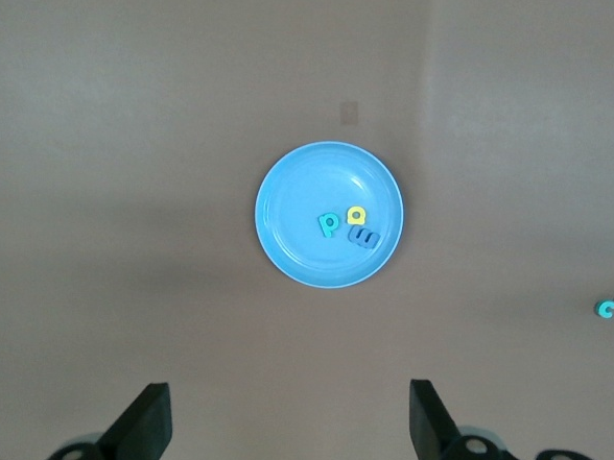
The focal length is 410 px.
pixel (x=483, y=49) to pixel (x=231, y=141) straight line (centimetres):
35.1
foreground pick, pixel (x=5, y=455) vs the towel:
no towel visible
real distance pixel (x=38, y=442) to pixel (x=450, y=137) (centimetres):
78.4
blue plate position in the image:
(x=329, y=214)
